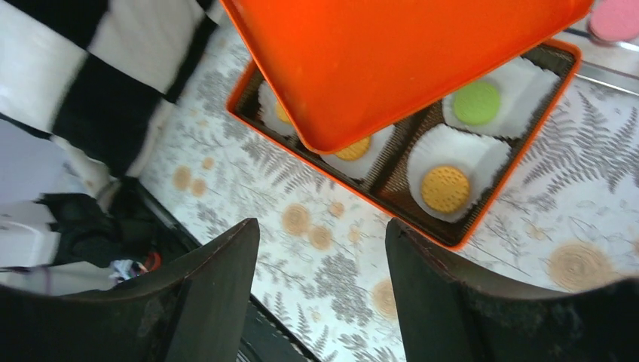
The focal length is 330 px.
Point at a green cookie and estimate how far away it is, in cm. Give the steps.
Location: (478, 99)
Edge pixels: (453, 103), (499, 103)
Size in pixels = 499 - 453 = 46 px
Physical size ~ 4.4 cm
Distance from the camera = focal length * physical size / size in pixels = 330 * 4.4 / 46 = 31.6 cm
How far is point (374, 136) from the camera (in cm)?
38.0
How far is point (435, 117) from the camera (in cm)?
35.1
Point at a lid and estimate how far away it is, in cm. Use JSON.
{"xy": [360, 59], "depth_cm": 19.1}
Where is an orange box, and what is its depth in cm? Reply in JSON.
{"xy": [555, 56], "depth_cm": 28.0}
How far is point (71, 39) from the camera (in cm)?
38.4
